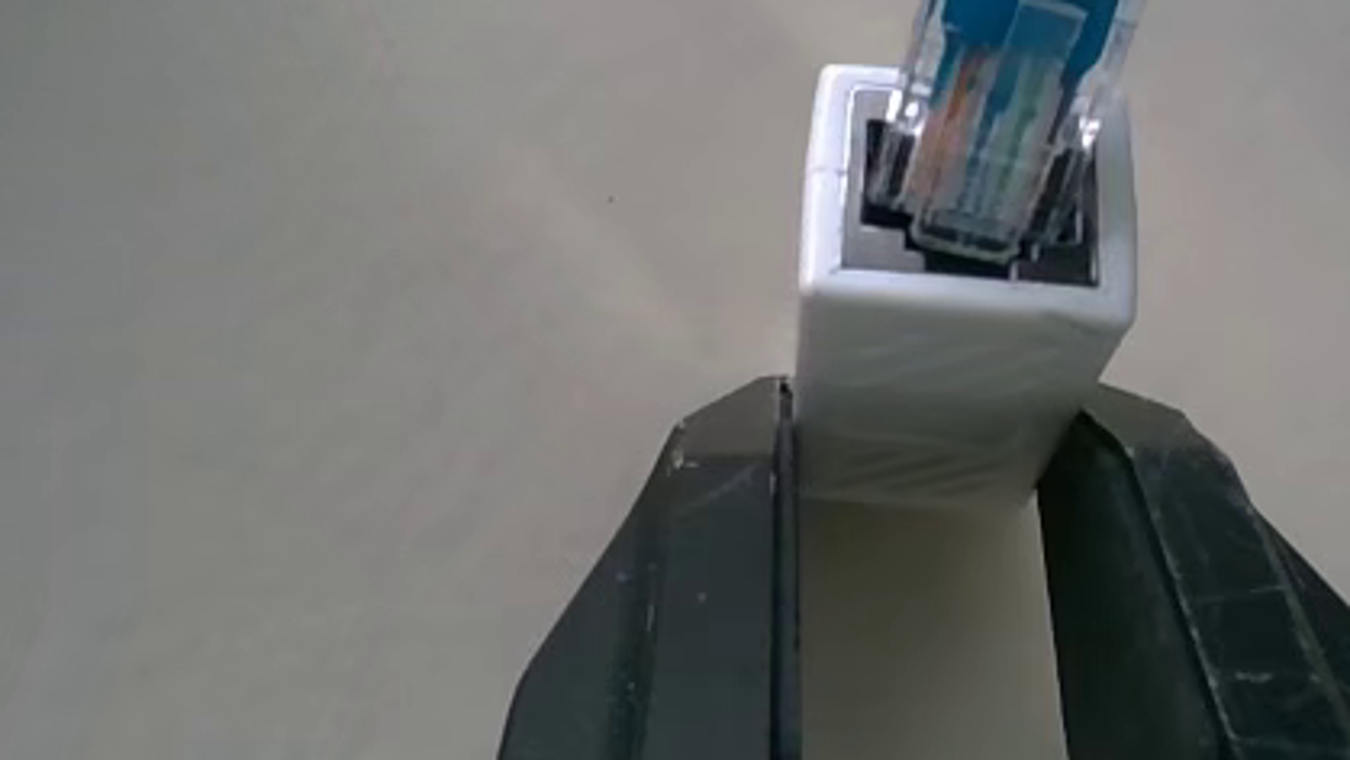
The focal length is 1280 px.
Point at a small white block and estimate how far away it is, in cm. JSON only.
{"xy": [935, 394], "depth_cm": 8.6}
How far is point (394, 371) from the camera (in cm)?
10.4
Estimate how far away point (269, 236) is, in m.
0.105
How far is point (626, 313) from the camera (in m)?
0.109
